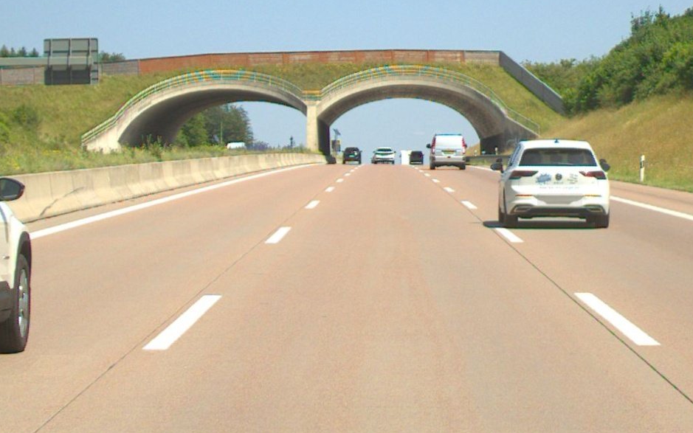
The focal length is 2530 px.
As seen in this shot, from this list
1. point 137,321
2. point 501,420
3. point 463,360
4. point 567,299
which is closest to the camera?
point 501,420

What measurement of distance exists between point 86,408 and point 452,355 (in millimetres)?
4030

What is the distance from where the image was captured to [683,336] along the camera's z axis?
18965mm

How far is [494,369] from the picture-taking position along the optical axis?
53.4 feet

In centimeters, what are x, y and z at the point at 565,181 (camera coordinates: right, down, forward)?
(342, -54, 3941)

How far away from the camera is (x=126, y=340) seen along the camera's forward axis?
18645mm

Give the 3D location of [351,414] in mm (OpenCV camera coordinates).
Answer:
(29, 1067, 13704)

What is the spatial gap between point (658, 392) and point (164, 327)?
571 cm

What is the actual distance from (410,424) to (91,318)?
25.0 feet

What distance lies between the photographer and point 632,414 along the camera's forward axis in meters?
13.7

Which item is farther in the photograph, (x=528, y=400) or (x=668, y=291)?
(x=668, y=291)

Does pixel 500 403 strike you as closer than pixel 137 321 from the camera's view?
Yes

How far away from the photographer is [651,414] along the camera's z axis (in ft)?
45.1

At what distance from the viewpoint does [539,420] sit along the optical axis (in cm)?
1345

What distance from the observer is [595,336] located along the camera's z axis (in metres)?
18.9

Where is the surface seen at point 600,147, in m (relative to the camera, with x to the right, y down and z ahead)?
(3.99, -1.09, 39.64)

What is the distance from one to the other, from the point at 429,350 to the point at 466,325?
6.92 ft

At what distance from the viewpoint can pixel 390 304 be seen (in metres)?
22.3

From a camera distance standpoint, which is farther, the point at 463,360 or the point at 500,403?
the point at 463,360

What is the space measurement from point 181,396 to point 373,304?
310 inches

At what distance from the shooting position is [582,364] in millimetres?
16640

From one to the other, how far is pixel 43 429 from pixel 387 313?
8.52m

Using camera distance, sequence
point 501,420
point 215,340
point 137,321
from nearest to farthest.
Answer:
point 501,420, point 215,340, point 137,321
